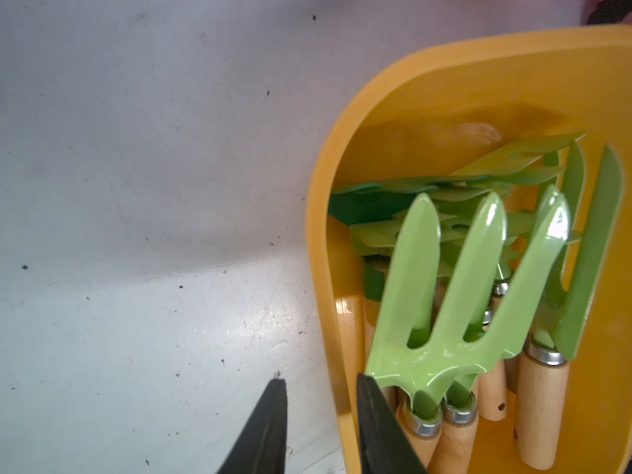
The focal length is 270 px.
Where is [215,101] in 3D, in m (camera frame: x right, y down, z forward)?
(-0.045, -0.056, 0.118)

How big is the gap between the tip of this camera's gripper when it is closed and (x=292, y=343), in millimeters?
64

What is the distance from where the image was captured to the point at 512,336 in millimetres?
120

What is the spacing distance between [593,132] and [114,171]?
21.3cm

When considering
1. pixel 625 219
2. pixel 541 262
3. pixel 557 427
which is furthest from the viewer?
pixel 557 427

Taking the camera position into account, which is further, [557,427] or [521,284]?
[557,427]

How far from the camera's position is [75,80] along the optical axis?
105 millimetres

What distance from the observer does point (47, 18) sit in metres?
0.099

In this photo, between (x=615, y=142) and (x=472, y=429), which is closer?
(x=615, y=142)

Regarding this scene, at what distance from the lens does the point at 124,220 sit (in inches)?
4.74

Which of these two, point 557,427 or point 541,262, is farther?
point 557,427

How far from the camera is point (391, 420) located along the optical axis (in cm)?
7.2

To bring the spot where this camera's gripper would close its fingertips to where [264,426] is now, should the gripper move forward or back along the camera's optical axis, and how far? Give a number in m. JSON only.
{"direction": "back", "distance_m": 0.025}

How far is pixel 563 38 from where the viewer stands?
86 millimetres

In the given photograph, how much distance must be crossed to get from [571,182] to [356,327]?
12.2 cm

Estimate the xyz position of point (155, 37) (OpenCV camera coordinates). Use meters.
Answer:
(-0.066, -0.076, 0.108)

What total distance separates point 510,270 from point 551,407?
0.363 feet

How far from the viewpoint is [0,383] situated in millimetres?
123

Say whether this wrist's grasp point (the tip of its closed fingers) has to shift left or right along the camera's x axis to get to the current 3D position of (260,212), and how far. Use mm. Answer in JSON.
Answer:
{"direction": "left", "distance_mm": 27}

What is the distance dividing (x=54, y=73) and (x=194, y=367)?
0.138 meters

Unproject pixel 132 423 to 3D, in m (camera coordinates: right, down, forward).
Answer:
(-0.100, 0.095, 0.144)

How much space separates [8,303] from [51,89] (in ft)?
0.291

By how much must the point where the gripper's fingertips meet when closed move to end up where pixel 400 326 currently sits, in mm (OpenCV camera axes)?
(35, -16, 15)

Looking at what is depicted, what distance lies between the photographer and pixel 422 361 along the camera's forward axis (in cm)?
11.7

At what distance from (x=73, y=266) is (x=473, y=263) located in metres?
0.171

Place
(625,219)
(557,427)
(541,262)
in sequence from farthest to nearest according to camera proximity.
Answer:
(557,427), (625,219), (541,262)

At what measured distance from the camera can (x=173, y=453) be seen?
6.07 inches
